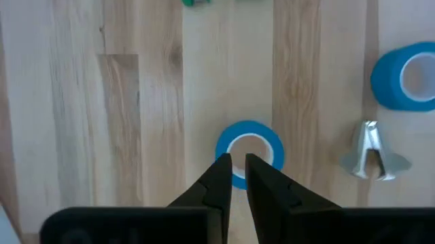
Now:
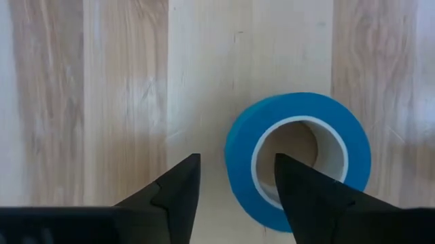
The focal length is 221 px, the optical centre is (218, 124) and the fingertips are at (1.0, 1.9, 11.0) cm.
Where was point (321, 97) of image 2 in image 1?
[262, 126]
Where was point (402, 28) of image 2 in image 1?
[311, 81]
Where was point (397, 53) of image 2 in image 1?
[309, 96]
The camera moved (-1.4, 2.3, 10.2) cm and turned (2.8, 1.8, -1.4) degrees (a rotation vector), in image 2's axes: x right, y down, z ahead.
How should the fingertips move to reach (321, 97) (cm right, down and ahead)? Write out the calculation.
Same point in image 1: (262, 126)
Lens distortion: small
Without the rotation = (262, 126) rotated by (-2.8, -1.8, 1.4) degrees = (255, 138)
Disparity in x = 255 - 321 = -66 px
Pixels from centre = 255 - 218 = 37 px
Depth = (focal length * move right - pixels from centre * move ahead) / disparity = (221 * (-1.4) - 37 * 10.2) / (-66) = (-309.4 - 377.4) / (-66) = -686.8 / (-66) = 10.4 cm
Right of the camera = (x - centre x) * depth / focal length = (321 - 218) * 10.4 / 221 = 4.8 cm
Down from the camera = (y - centre y) * depth / focal length = (97 - 124) * 10.4 / 221 = -1.3 cm
From the fingertips = (right, down, depth) - fingertips = (4.8, -1.3, 10.4) - (1.0, 1.9, 11.0) = (3.8, -3.2, -0.6) cm
Would closing now pinch that exact spot? no
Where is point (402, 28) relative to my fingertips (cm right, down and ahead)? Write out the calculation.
Same point in image 1: (311, 81)
Lens distortion: small
Without the rotation = (311, 81) rotated by (-2.8, -1.8, 1.4) degrees = (303, 95)
Disparity in x = 303 - 402 = -99 px
Pixels from centre = 303 - 218 = 85 px
Depth = (focal length * move right - pixels from centre * move ahead) / disparity = (221 * (-1.4) - 85 * 10.2) / (-99) = (-309.4 - 867) / (-99) = -1176.4 / (-99) = 11.9 cm
Right of the camera ≈ 10.0 cm
Down from the camera ≈ -5.3 cm
From the fingertips = (right, down, depth) - fingertips = (10.0, -5.3, 11.9) - (1.0, 1.9, 11.0) = (9.0, -7.2, 0.9) cm
Would closing now pinch that exact spot? no
